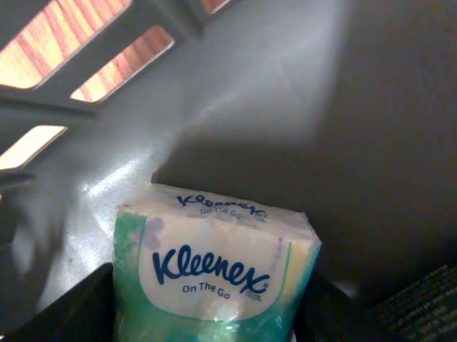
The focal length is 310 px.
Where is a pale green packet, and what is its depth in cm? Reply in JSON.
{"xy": [216, 252], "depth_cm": 7.1}
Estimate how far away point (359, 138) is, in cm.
9.3
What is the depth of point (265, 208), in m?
0.092
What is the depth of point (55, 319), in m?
0.065
